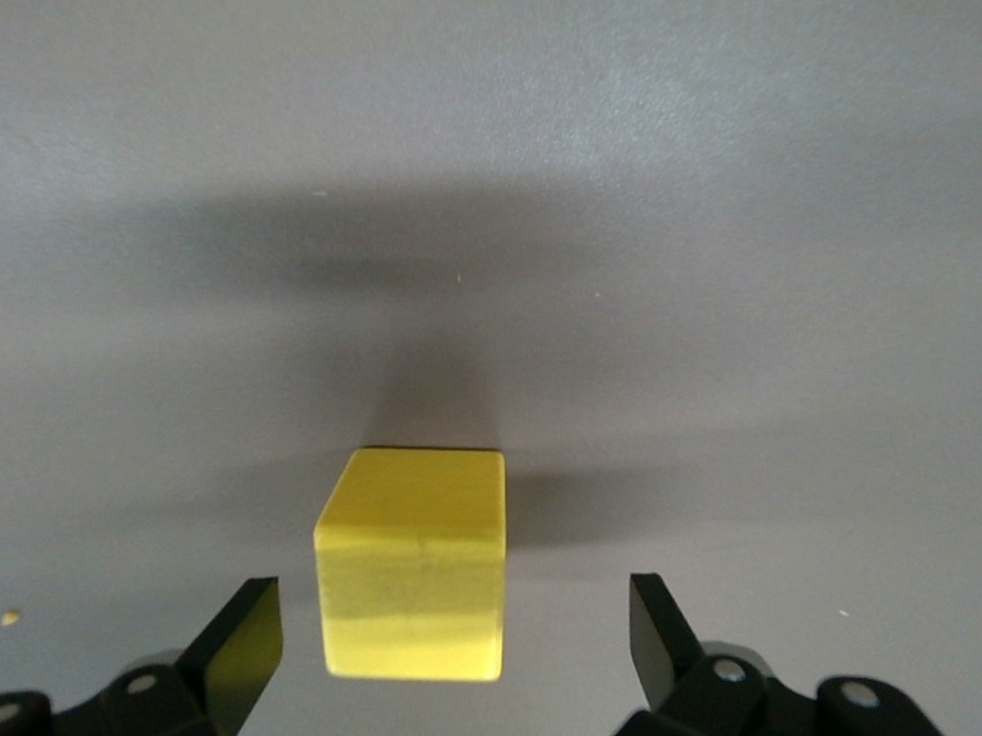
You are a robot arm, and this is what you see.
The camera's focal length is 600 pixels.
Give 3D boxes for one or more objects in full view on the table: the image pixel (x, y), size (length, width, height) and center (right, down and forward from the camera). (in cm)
yellow cube: [410, 548]; [4.6, 4.5, 4.9]; [-1.9, 5.2, 17.1] cm

